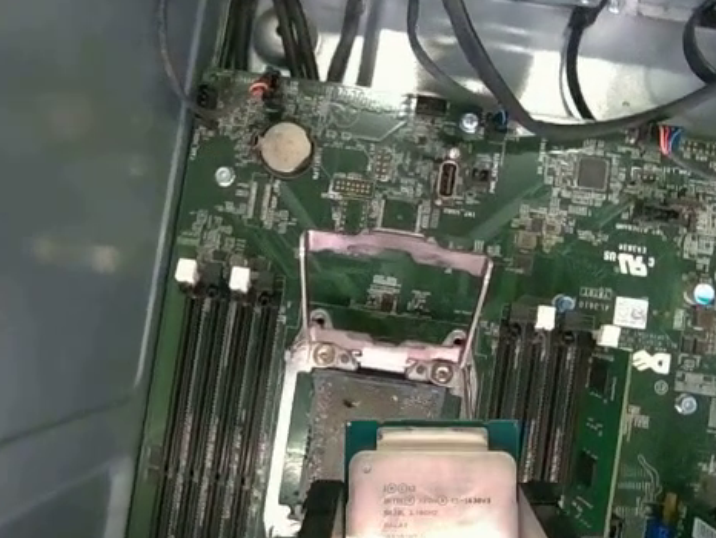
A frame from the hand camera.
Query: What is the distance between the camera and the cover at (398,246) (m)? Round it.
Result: The camera is 0.24 m from the cover at (398,246).
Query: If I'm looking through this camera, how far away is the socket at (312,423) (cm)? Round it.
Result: About 24 cm from the camera.
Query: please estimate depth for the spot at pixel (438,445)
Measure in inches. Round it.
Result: It's roughly 6 in from the lens.
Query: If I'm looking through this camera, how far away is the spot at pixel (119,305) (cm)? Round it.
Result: Depth: 22 cm.
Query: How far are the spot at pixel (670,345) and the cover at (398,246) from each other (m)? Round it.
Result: Somewhere around 0.11 m.
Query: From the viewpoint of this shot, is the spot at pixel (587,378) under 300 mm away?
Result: yes
